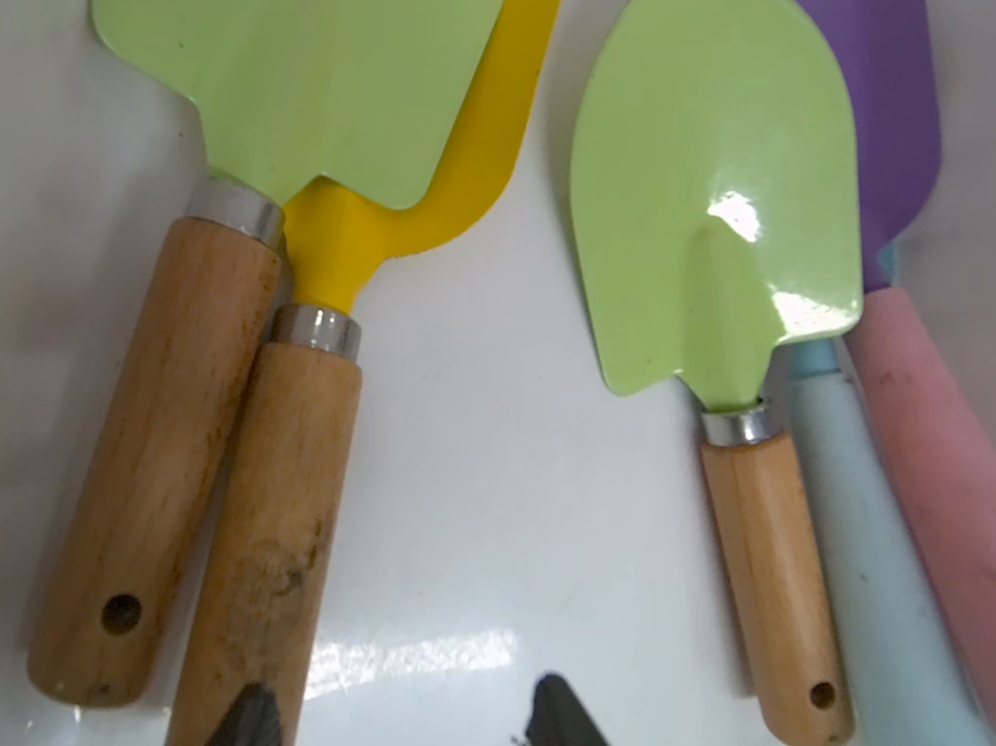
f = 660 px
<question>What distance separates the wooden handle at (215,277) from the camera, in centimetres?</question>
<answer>Around 11.8 centimetres.</answer>
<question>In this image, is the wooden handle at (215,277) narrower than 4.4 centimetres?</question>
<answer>Yes</answer>
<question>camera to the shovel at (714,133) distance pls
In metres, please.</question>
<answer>Roughly 0.160 metres from the viewpoint.</answer>
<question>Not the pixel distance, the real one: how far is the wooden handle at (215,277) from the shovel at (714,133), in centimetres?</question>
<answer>Straight line: 12.2 centimetres.</answer>
